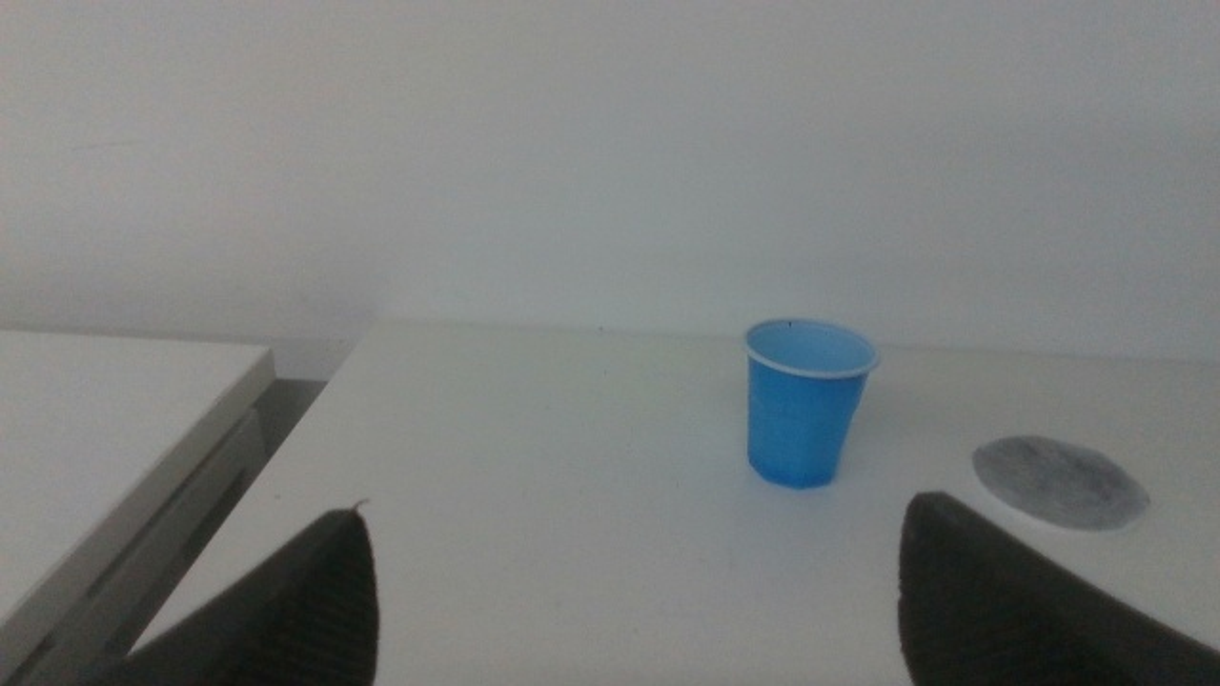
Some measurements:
With the gripper opened to 89 millimetres, will the cup fit between the fingers? Answer yes or no.
Yes
What's the length of the vector from the mat at (1062, 483) to the cup at (807, 399)? Tell me briefly.
Roughly 159 millimetres in a straight line.
Measure longest side of the cup. Answer in a sentence.
It comes to about 96 millimetres.
Find the depth of the cup. Tell me briefly.
Looks like 441 millimetres.
